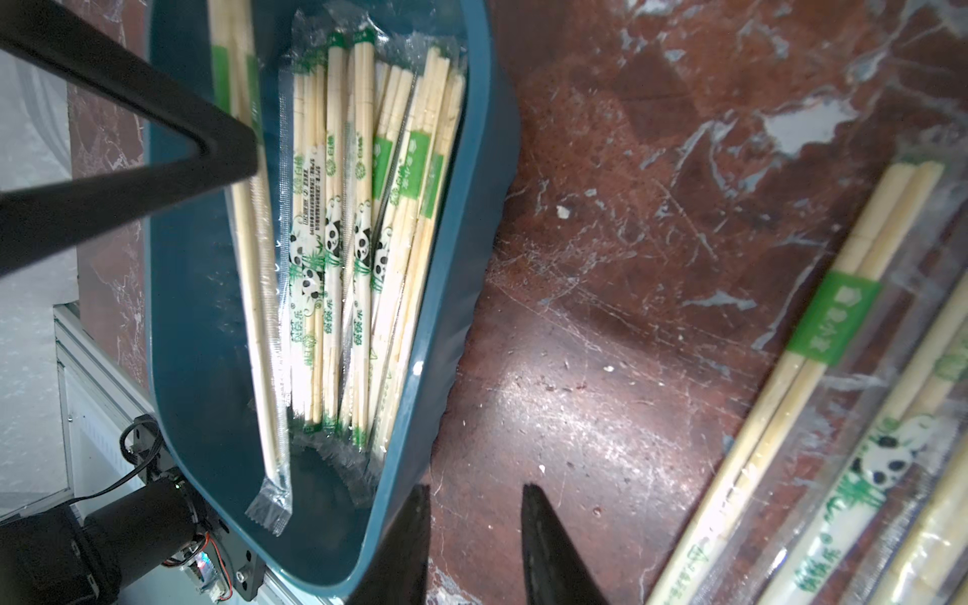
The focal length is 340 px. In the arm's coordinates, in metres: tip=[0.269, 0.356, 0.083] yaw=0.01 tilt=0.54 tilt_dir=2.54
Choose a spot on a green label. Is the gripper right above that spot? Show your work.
Green label: at (845, 295)
Spot straight below the gripper: (543, 396)
Offset right in the image ≈ 0.094 m
Offset up in the image ≈ 0.052 m
Image right, in the arm's axes = (cos(yaw), sin(yaw)) = (cos(0.01), sin(0.01)) = (1.000, 0.010)
Image up, in the arm's axes = (-sin(yaw), cos(yaw)) = (-0.010, 1.000)
Move = offset right × image right + offset up × image up = 0.094 × (1.000, 0.010) + 0.052 × (-0.010, 1.000) = (0.093, 0.053) m
New position = tip + move = (0.269, 0.356) + (0.093, 0.053) = (0.362, 0.409) m
Distance to move = √(0.093² + 0.053²) = 0.107 m
Lined up (within 0.02 m)? 0.107 ≥ 0.02, so no
